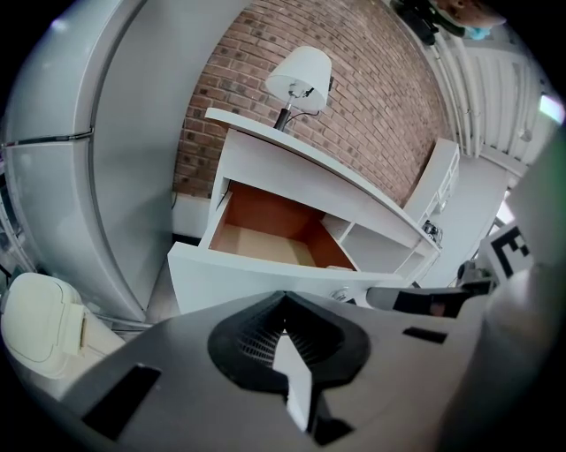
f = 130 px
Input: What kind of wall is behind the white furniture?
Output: A brick wall is behind the white furniture.
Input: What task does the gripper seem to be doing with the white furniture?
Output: It seems to be opening or closing a drawer.
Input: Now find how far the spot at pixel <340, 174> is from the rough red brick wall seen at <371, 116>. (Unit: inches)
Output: The 3D distance between the rough red brick wall seen at <371, 116> and the spot at pixel <340, 174> comes to 39.7 inches.
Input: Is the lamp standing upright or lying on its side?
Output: The lamp is standing upright.
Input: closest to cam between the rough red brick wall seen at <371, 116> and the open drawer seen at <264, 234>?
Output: Weighing the rough red brick wall seen at <371, 116> against the open drawer seen at <264, 234> for camera distance, the nearer is the open drawer.
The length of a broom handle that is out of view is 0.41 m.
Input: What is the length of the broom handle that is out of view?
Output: 0.41 m
